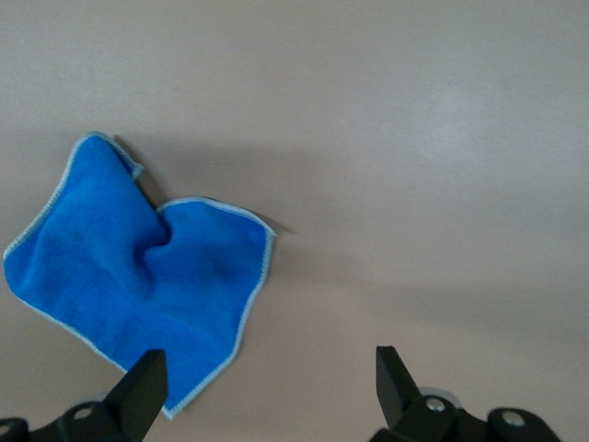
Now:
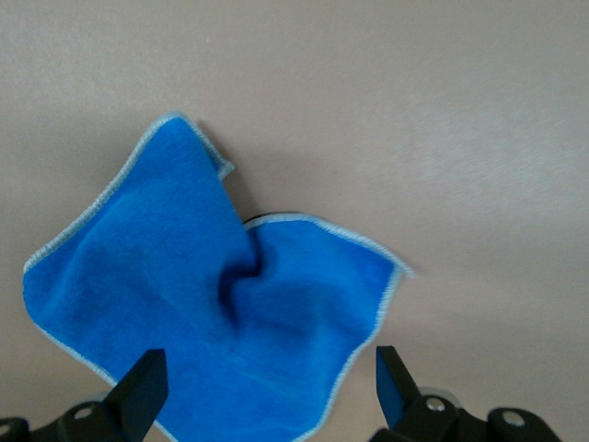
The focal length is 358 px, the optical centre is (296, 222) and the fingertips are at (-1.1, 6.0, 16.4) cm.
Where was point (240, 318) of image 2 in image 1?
[153, 275]
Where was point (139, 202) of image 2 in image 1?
[74, 199]
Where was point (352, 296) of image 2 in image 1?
[237, 253]
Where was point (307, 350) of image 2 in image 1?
[211, 296]
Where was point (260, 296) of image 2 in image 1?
[167, 259]
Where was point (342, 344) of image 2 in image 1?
[238, 291]
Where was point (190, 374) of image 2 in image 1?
[136, 324]
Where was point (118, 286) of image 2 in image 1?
[73, 263]
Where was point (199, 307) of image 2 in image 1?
[121, 269]
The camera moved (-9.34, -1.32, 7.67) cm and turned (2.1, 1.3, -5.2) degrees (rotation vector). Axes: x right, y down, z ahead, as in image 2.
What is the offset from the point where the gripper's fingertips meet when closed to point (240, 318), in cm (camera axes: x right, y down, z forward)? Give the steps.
In image 1: (153, 275)
Lens distortion: small
Without the rotation = (153, 275) rotated by (-2.1, -1.3, 5.2) degrees = (138, 275)
Disparity in x = 138 - 240 = -102 px
Pixels from centre = 138 - 296 = -158 px
Depth = (focal length * move right - pixels from centre * move ahead) / disparity = (358 * (-9.34) - (-158) * 7.67) / (-102) = (-3343.72 - (-1211.86)) / (-102) = -2131.86 / (-102) = 20.9 cm
Right of the camera = (x - centre x) * depth / focal length = (240 - 296) * 20.9 / 358 = -3.3 cm
Down from the camera = (y - centre y) * depth / focal length = (318 - 222) * 20.9 / 358 = 5.6 cm
Offset = (right, down, depth) - fingertips = (-3.3, 5.6, 20.9) - (-1.1, 6.0, 16.4) = (-2.2, -0.4, 4.5) cm
Between the fingers? no
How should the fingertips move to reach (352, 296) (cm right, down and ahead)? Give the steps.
In image 1: (237, 253)
Lens distortion: small
Without the rotation = (237, 253) rotated by (-2.1, -1.3, 5.2) degrees = (225, 261)
Disparity in x = 225 - 352 = -127 px
Pixels from centre = 225 - 296 = -71 px
Depth = (focal length * move right - pixels from centre * move ahead) / disparity = (358 * (-9.34) - (-71) * 7.67) / (-127) = (-3343.72 - (-544.57)) / (-127) = -2799.15 / (-127) = 22.0 cm
Right of the camera = (x - centre x) * depth / focal length = (352 - 296) * 22.0 / 358 = 3.4 cm
Down from the camera = (y - centre y) * depth / focal length = (296 - 222) * 22.0 / 358 = 4.5 cm
Offset = (right, down, depth) - fingertips = (3.4, 4.5, 22.0) - (-1.1, 6.0, 16.4) = (4.5, -1.5, 5.6) cm
Between the fingers? no
